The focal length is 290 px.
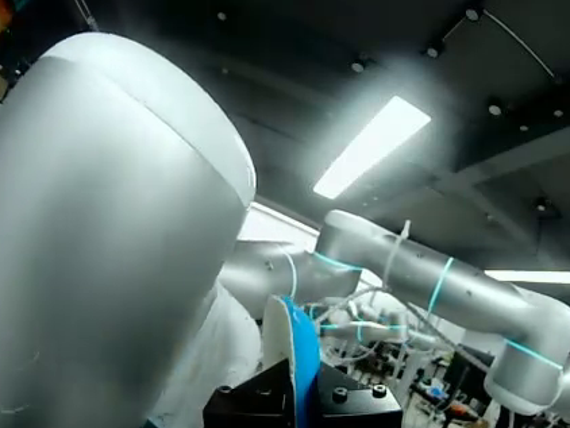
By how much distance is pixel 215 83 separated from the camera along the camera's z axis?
2.941m

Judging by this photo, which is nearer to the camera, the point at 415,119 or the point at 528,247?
the point at 415,119

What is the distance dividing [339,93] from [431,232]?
8.682 ft

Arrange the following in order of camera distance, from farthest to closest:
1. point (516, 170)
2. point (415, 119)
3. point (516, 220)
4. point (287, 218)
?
point (287, 218) → point (516, 220) → point (516, 170) → point (415, 119)

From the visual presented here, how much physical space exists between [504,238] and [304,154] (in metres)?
2.917

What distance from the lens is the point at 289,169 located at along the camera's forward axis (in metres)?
4.119

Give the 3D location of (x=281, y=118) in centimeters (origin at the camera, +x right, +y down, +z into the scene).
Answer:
(-4.7, -109.1, 311.0)

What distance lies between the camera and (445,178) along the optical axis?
97.02 inches

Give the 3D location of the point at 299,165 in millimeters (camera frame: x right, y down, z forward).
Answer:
(190, -672, 3892)

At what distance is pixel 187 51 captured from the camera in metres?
2.562

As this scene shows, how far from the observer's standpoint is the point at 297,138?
334.2 centimetres

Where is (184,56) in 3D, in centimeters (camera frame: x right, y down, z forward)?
(-108.9, -175.6, 262.7)

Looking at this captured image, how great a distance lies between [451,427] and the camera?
1.507m

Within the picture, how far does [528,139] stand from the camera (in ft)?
4.805

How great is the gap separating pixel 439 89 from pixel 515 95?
615 mm

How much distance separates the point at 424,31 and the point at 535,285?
3.886 meters

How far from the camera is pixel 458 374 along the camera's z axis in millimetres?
1577

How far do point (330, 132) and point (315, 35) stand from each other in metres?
1.218

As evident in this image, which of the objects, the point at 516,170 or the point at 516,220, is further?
the point at 516,220

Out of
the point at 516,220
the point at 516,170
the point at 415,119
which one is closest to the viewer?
the point at 415,119

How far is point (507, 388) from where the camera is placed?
256 millimetres

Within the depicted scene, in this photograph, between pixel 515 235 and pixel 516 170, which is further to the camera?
pixel 515 235

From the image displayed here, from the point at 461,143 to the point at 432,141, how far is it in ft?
0.907
